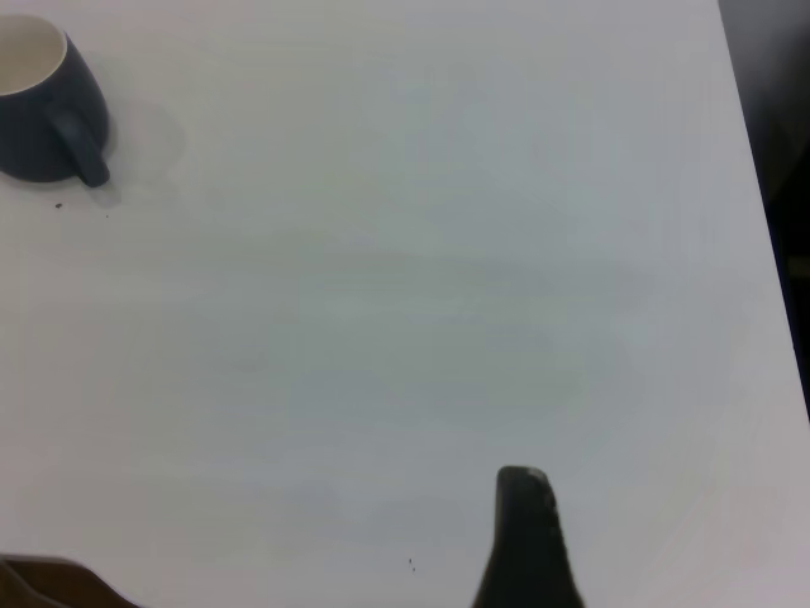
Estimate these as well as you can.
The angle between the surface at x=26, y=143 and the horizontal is 85°.
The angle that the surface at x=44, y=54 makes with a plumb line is 52°.
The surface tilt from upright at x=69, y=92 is 4°.
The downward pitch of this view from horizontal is 61°.
